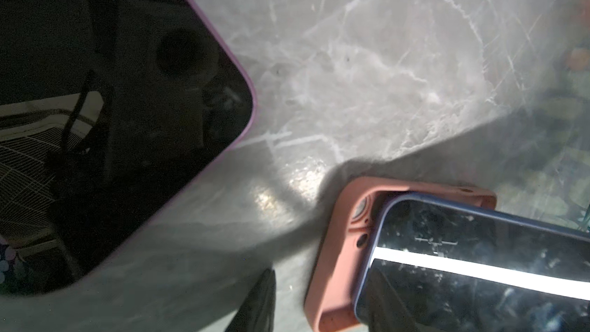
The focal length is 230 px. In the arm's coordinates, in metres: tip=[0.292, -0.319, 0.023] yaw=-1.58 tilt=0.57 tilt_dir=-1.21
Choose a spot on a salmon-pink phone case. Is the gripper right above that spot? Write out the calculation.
Salmon-pink phone case: pixel (328, 305)
Where the gripper would land: (307, 264)
Offset right in the picture ≈ 0.008 m
Offset up in the picture ≈ -0.023 m
Picture right, in the arm's axes = (cos(yaw), sin(yaw)) = (cos(-1.58), sin(-1.58)) = (-0.009, -1.000)
Picture up, in the arm's axes = (-sin(yaw), cos(yaw)) = (1.000, -0.009)
Move = offset right × picture right + offset up × picture up = 0.008 × (-0.009, -1.000) + (-0.023) × (1.000, -0.009) = (-0.023, -0.008) m
Target = tip + move = (0.292, -0.319) + (-0.023, -0.008) = (0.269, -0.327) m
Length of the move = √((-0.023)² + (-0.008)²) = 0.024 m
Lined up (within 0.02 m)? 0.024 ≥ 0.02, so no
